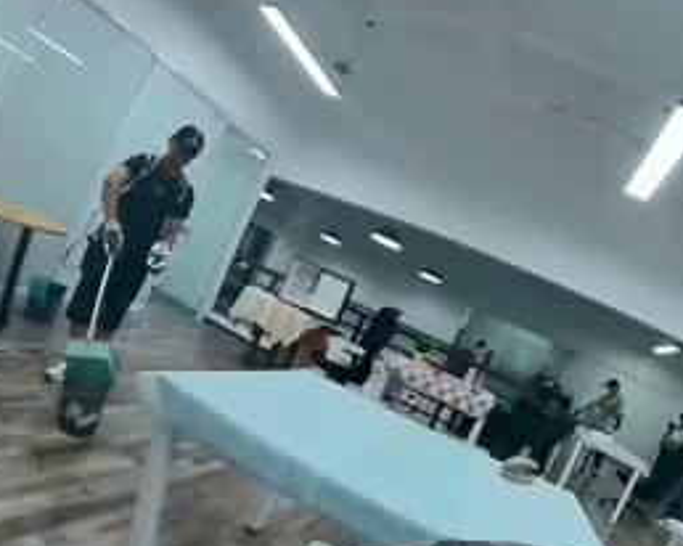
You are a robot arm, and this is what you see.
When you look at this picture and think about how far things are from the camera, which would you say is nearer, the surface at column 93, row 327 or the surface at column 454, row 316?
(A) the surface at column 454, row 316
(B) the surface at column 93, row 327
(B) the surface at column 93, row 327
distance from camera to the surface at column 406, row 186?
(A) 15 feet
(B) 7 feet
(A) 15 feet
Compute the depth of the surface at column 528, row 155 in camera coordinates.
(A) 2 feet
(B) 7 feet
(C) 4 feet
(D) 13 feet
(D) 13 feet
What's the depth of the surface at column 636, row 401 in this frame?
(A) 8 feet
(B) 13 feet
(B) 13 feet
Of the two, the surface at column 438, row 314 and the surface at column 236, row 64, which one is farther back?
(A) the surface at column 438, row 314
(B) the surface at column 236, row 64
(A) the surface at column 438, row 314
distance from the surface at column 636, row 401 to the surface at column 236, row 64?
(A) 4 feet
(B) 20 feet
(C) 9 feet
(B) 20 feet
